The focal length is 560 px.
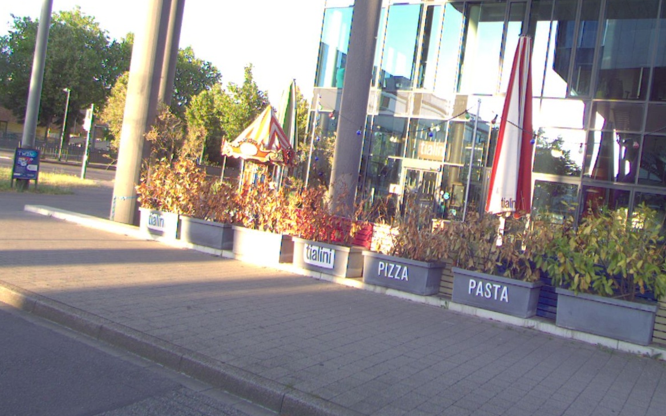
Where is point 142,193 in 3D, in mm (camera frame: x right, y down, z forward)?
(-3360, -256, 10570)

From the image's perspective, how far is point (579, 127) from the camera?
14.2 metres

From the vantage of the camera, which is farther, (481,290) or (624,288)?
(481,290)

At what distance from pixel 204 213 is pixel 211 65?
245ft

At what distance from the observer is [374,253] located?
7.74m

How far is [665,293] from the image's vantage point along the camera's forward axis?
5.52 m

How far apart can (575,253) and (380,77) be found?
1283cm

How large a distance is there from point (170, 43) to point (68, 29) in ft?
182

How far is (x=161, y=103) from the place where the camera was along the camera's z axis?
12780mm

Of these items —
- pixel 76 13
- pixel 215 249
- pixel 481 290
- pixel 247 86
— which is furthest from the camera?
pixel 76 13

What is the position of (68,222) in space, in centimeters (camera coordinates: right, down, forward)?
(-515, 26, 1181)

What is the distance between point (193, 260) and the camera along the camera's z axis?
867 cm

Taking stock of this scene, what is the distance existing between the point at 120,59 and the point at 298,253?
71.3m

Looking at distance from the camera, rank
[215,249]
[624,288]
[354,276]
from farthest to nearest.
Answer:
[215,249], [354,276], [624,288]

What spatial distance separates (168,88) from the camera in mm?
14131

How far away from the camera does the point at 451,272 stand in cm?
744

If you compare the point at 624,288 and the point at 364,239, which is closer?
the point at 624,288

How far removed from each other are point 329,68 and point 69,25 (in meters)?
61.0

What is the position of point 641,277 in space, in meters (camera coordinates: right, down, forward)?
(3.26, 0.71, 5.63)

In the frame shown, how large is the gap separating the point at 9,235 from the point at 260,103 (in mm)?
23395

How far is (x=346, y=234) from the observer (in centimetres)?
807

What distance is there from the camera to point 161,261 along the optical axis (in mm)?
8373
